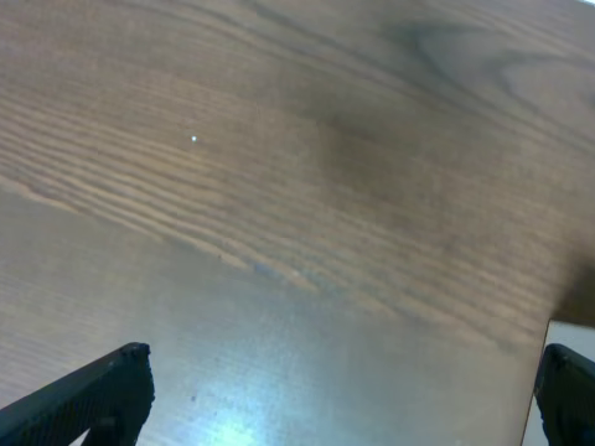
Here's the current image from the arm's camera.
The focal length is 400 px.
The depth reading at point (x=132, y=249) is 355 mm.
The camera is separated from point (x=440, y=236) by 343 mm.
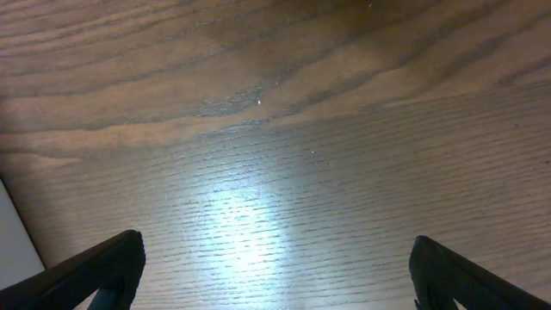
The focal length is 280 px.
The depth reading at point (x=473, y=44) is 162 mm.
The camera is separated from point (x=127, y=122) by 194 mm.
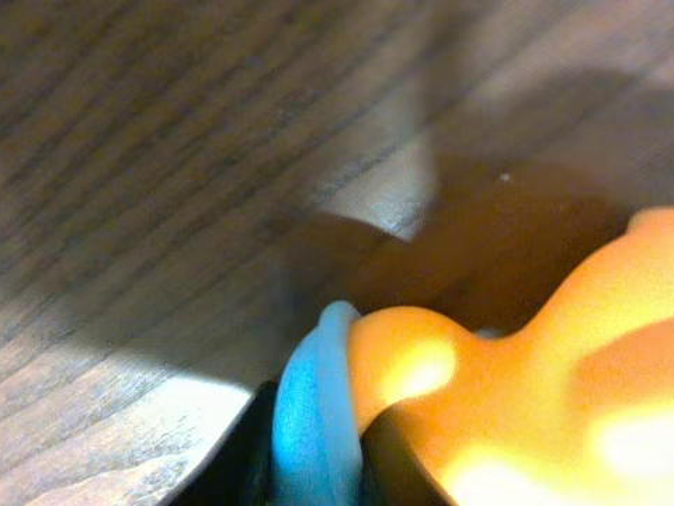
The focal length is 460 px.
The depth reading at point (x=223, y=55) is 70 mm.
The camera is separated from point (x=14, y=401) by 91 mm.
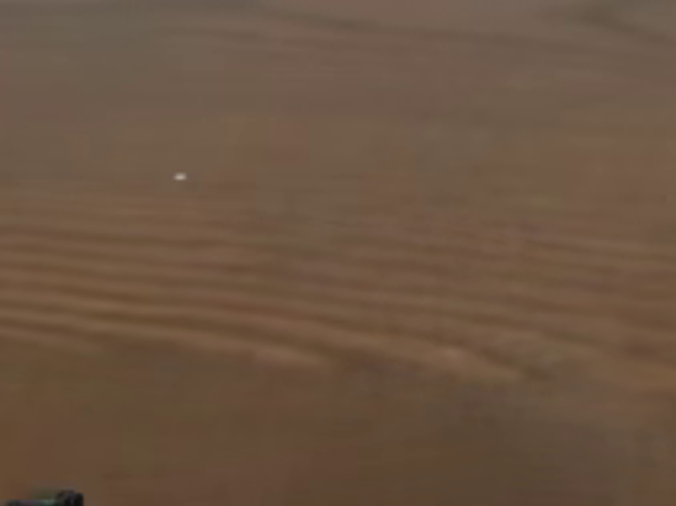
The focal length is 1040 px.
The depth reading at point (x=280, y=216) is 407 mm.
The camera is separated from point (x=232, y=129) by 456 mm.
